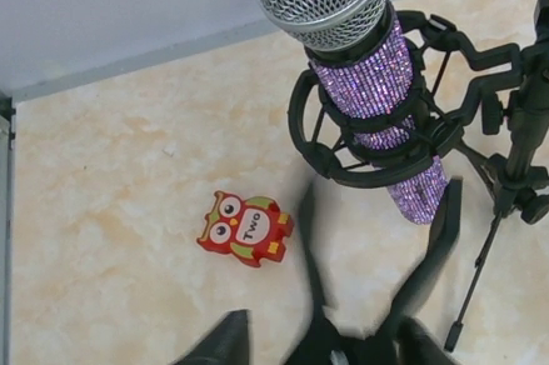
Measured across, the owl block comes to 68 millimeters.
